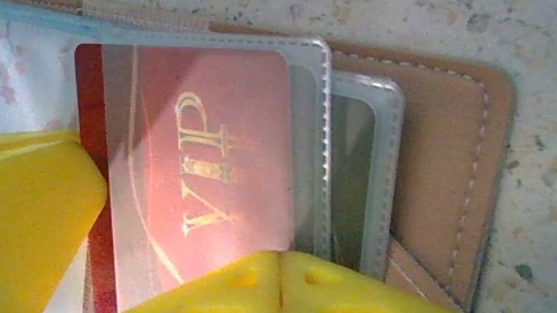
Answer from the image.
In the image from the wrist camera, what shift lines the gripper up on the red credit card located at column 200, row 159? left 0.6 inches, up 0.7 inches
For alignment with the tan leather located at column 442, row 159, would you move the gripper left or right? right
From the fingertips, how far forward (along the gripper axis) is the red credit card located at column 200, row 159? 0.5 inches
